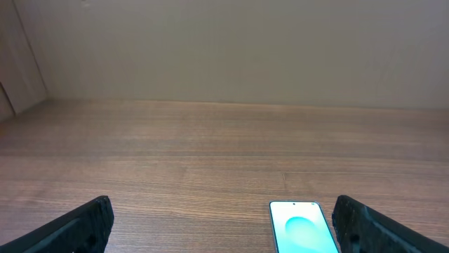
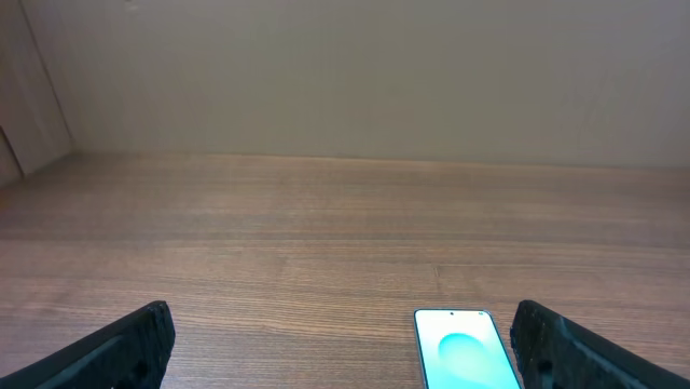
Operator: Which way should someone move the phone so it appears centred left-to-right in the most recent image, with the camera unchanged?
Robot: Left.
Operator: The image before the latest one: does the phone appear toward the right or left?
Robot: Right.
